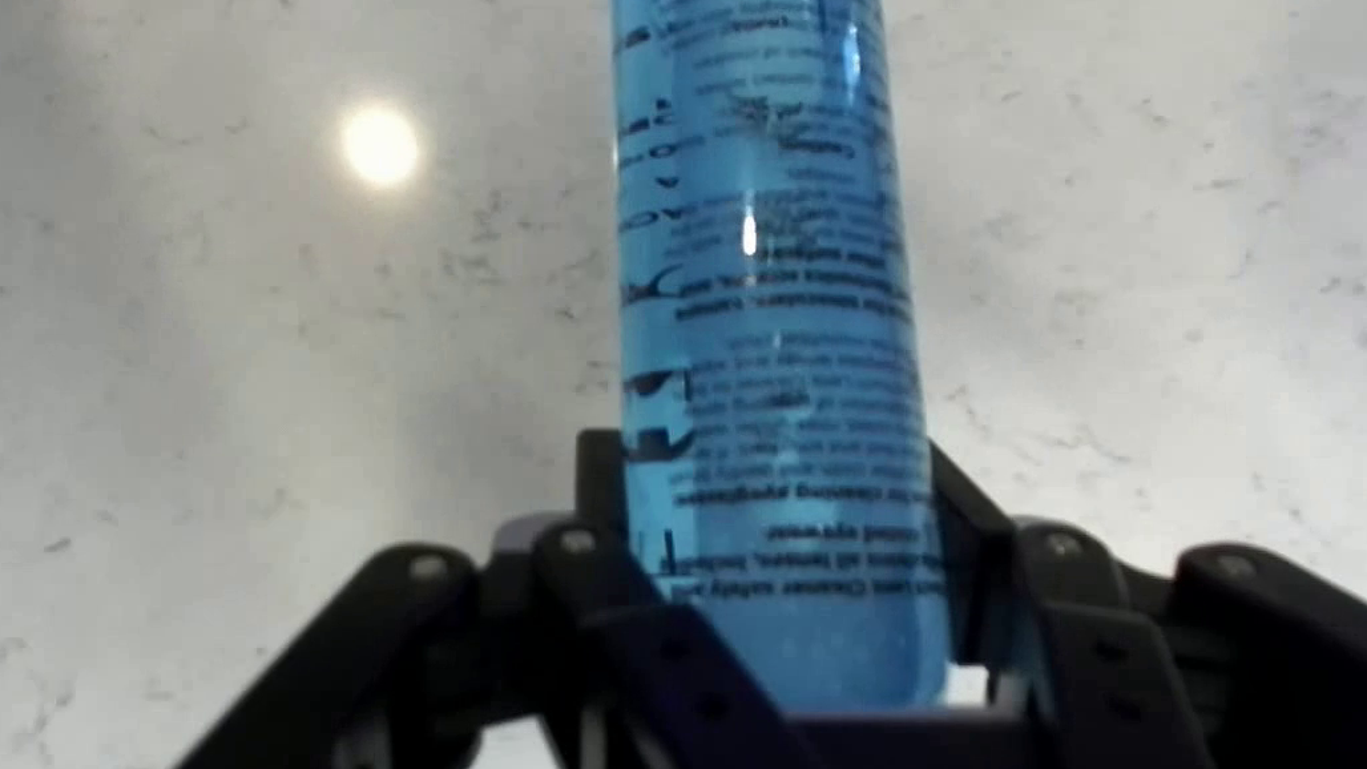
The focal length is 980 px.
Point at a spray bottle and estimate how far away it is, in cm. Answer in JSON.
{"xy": [771, 302], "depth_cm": 13.8}
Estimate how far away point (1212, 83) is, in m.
0.24
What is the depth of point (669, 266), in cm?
14.5
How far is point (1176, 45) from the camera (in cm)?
23.8
